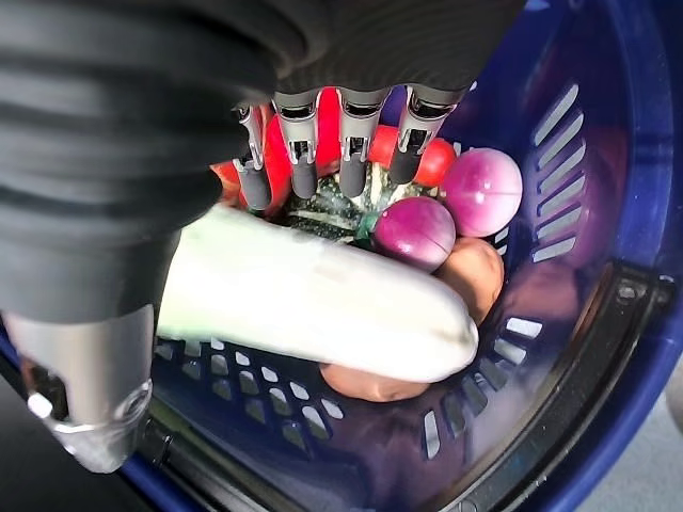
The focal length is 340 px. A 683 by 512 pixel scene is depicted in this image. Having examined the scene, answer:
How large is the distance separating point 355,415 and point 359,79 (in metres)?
0.223

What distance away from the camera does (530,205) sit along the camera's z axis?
0.244 m

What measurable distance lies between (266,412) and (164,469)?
0.233 ft

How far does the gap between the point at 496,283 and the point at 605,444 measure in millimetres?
162

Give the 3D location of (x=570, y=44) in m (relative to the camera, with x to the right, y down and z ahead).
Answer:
(0.127, -0.118, 0.173)

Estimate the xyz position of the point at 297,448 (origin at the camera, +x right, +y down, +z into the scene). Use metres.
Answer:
(-0.016, 0.106, 0.203)

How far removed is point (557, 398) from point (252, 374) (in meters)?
0.198

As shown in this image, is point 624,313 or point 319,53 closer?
point 319,53

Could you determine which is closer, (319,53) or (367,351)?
(319,53)

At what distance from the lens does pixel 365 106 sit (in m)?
0.134

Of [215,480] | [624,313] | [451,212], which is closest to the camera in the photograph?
[624,313]

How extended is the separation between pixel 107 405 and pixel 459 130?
32.9 cm

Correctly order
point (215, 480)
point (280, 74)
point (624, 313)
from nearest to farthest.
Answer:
point (280, 74)
point (624, 313)
point (215, 480)

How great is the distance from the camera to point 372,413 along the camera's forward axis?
9.67 inches

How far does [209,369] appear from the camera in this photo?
0.814 ft

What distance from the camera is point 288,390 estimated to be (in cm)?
25.4

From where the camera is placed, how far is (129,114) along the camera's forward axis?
4.1 cm

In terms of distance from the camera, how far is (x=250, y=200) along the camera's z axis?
0.539 feet

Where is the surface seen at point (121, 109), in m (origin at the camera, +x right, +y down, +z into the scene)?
(-0.024, -0.019, 0.040)

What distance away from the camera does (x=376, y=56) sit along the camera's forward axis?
0.249ft

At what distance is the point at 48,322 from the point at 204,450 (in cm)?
14.7

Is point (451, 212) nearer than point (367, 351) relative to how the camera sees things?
No

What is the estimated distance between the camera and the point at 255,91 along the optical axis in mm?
57
